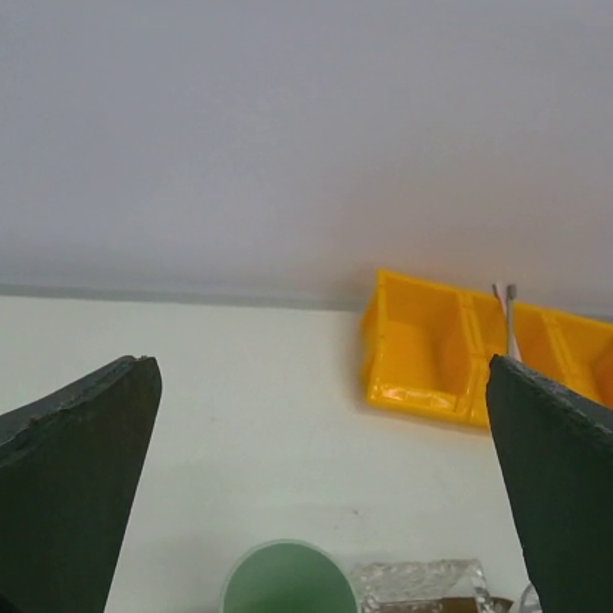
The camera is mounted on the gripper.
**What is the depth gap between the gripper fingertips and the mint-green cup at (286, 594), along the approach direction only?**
About 1.4 centimeters, forward only.

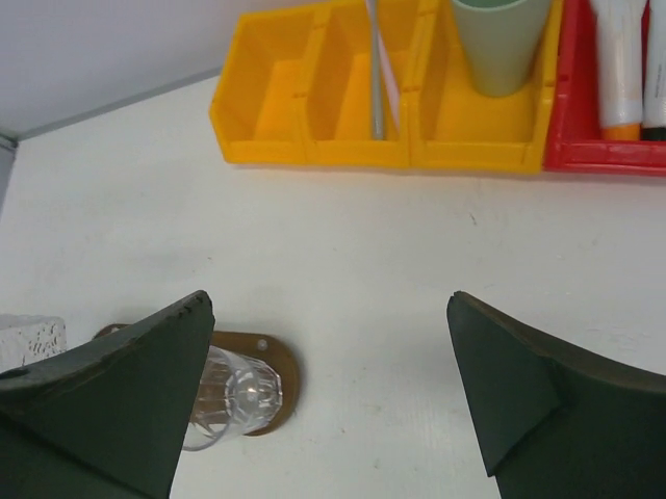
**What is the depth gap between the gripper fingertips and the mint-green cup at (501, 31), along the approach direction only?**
About 27.5 centimeters, forward only.

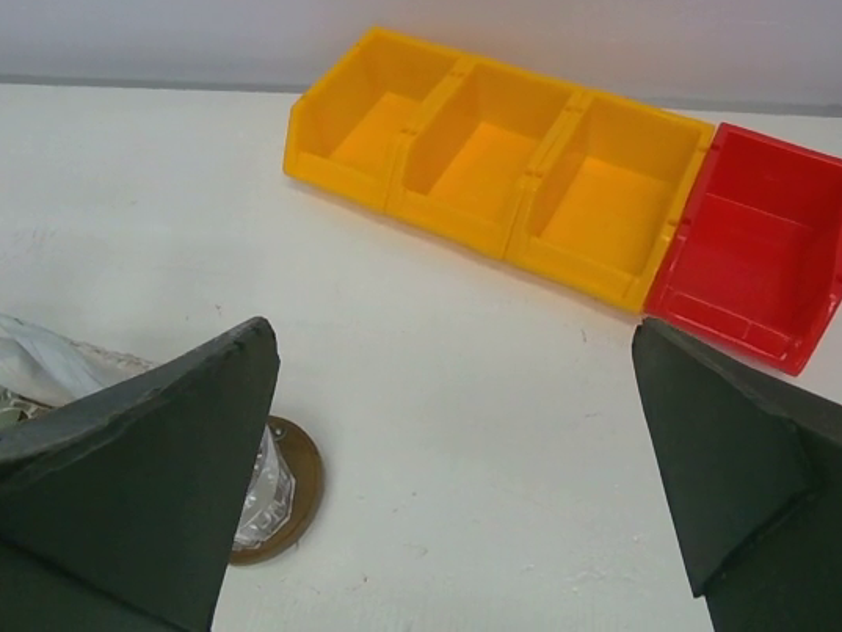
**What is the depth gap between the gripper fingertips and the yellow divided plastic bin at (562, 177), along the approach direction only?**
About 33.2 centimeters, forward only.

